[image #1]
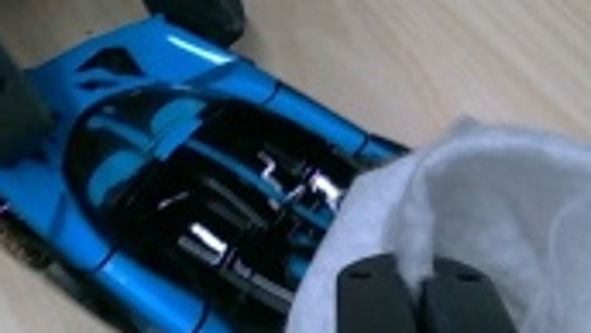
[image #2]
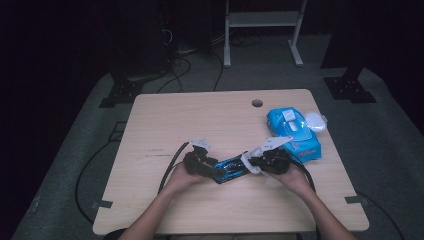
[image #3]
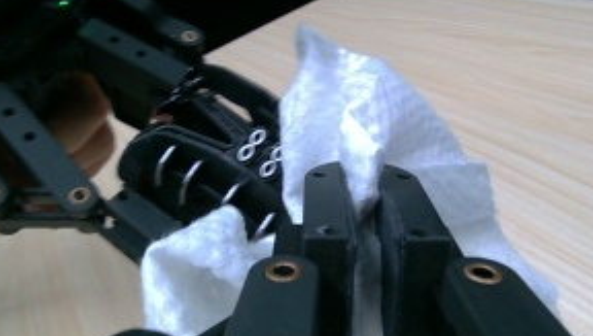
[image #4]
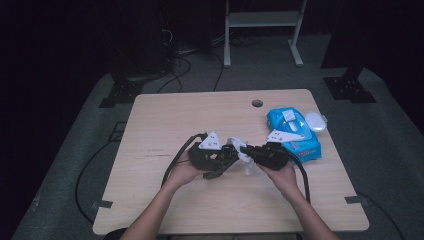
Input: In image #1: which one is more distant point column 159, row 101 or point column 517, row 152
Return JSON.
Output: {"estimate": "point column 159, row 101"}
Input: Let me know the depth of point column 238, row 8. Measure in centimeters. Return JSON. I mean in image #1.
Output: {"estimate_cm": 20.1}
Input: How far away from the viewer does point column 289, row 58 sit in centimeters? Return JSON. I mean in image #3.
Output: {"estimate_cm": 47.5}
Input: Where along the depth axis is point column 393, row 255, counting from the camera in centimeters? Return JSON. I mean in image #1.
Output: {"estimate_cm": 10.6}
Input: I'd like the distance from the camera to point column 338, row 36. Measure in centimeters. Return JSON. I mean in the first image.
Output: {"estimate_cm": 21.7}
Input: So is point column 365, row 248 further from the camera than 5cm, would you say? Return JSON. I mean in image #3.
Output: {"estimate": true}
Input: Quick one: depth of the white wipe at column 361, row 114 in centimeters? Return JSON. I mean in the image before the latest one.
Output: {"estimate_cm": 10.7}
